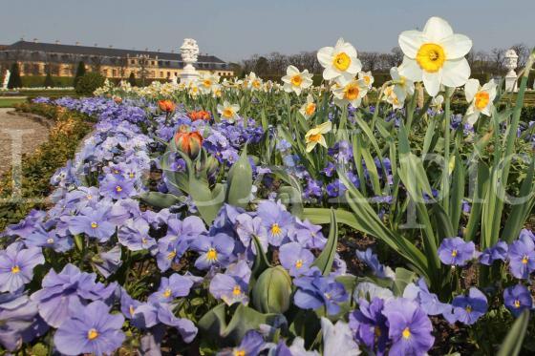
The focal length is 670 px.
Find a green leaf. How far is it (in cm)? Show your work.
Location: (329, 247)
Edges: (323, 274), (333, 209)
Apparent size = sqrt((333 - 323)^2 + (274 - 209)^2) = 66 px
Actual size: about 6.0 cm
Distance from the camera = focal length * actual size / apparent size = 670 * 6.0 / 66 = 60.9 cm
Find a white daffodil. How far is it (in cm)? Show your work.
Location: (435, 55)
Edges: (403, 31), (467, 79)
Apparent size = sqrt((467 - 403)^2 + (79 - 31)^2) = 80 px
Actual size: about 8.6 cm
Distance from the camera = focal length * actual size / apparent size = 670 * 8.6 / 80 = 72.0 cm
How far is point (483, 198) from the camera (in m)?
0.75
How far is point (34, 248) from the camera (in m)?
0.62
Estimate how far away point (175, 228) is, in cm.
67.9
